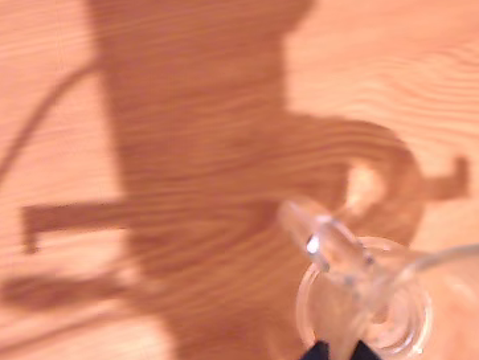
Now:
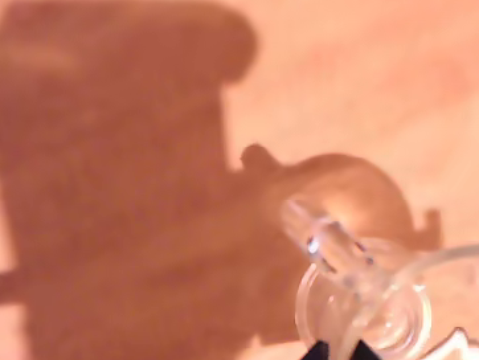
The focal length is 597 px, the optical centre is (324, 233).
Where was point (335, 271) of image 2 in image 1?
moved
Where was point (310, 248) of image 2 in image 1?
moved
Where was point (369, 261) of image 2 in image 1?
moved
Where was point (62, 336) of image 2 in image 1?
out of view
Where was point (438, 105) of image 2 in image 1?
out of view
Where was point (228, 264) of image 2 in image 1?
out of view
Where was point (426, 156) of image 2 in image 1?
out of view
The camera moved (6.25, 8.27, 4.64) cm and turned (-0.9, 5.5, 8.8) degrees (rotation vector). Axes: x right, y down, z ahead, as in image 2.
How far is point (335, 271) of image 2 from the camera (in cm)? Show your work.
Same point in image 1: it moved, so can't triangulate
Depth ≈ 22.6 cm
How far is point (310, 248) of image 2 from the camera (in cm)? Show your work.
Same point in image 1: it moved, so can't triangulate
Depth ≈ 22.9 cm
